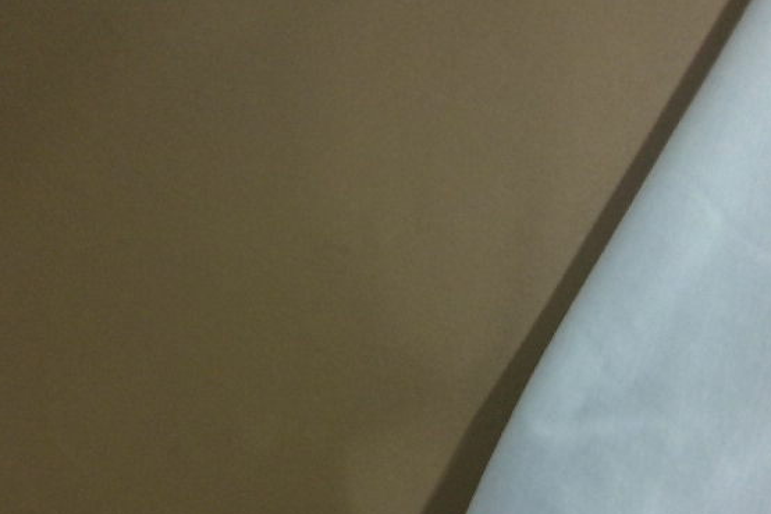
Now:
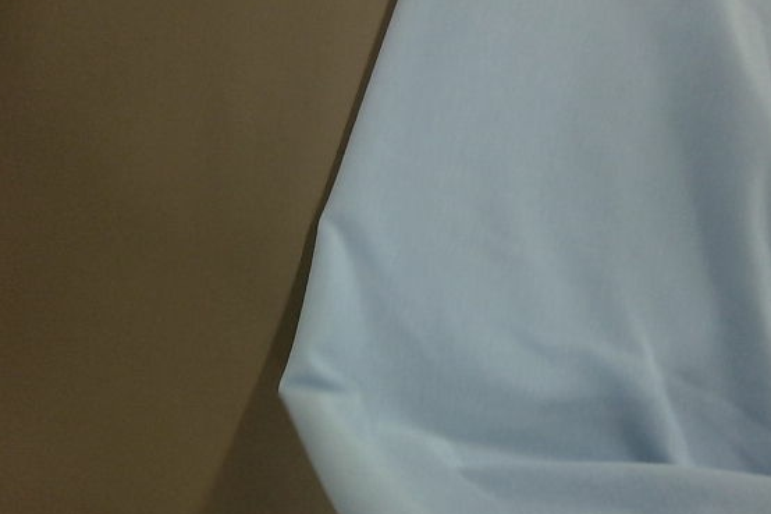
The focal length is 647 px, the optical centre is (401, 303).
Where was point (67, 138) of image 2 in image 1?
[58, 112]
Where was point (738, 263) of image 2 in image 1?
out of view
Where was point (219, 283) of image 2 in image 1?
[204, 415]
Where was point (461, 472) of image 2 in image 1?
out of view
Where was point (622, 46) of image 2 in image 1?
out of view
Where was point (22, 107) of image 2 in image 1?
[11, 46]
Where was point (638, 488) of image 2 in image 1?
out of view
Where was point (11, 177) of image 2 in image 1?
out of view
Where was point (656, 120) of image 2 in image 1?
out of view
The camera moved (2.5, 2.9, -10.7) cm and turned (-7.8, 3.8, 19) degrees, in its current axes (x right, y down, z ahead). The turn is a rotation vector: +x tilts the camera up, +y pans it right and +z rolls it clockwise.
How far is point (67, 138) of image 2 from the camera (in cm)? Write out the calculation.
Match in image 1: (58, 112)
Lens distortion: small
Without the rotation = (58, 112) rotated by (7.8, -3.8, -19) degrees = (-77, 146)
Parallax in x = -77 - 67 = -144 px
Pixels from centre = -77 - 401 = -478 px
Depth = (focal length × move right - pixels from centre × move ahead) / parallax = (647 × 2.5 - (-478) × (-10.7)) / (-144) = (1617.5 - 5114.6) / (-144) = -3497.1 / (-144) = 24.3 cm
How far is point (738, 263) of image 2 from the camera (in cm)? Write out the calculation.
Match in image 1: out of view, so can't triangulate
Depth ≈ 30.2 cm
